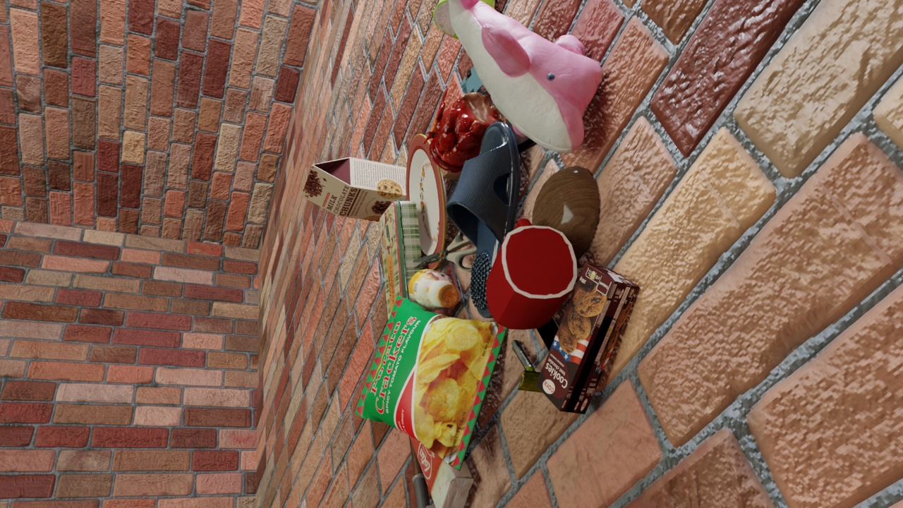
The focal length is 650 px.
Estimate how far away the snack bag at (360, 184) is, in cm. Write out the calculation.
Edges: (306, 180), (406, 197)
Actual size across the line of sight ≈ 19.3 cm
Apparent size = √((406 - 306)² + (197 - 180)²) = 101 px
Depth = focal length × actual size / apparent size = 650 × 19.3 / 101 = 124.2 cm
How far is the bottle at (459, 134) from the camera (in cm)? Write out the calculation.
Edges: (480, 92), (444, 170)
Actual size across the line of sight ≈ 12.6 cm
Apparent size = √((480 - 444)² + (170 - 92)²) = 86 px
Depth = focal length × actual size / apparent size = 650 × 12.6 / 86 = 95.2 cm
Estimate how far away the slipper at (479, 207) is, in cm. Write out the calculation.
Edges: (512, 132), (470, 293)
Actual size across the line of sight ≈ 22.4 cm
Apparent size = √((512 - 470)² + (293 - 132)²) = 166 px
Depth = focal length × actual size / apparent size = 650 × 22.4 / 166 = 87.7 cm
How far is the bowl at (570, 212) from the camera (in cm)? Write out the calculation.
Edges: (576, 166), (576, 258)
Actual size across the line of sight ≈ 10.6 cm
Apparent size = 258 - 166 = 92 px
Depth = focal length × actual size / apparent size = 650 × 10.6 / 92 = 74.9 cm
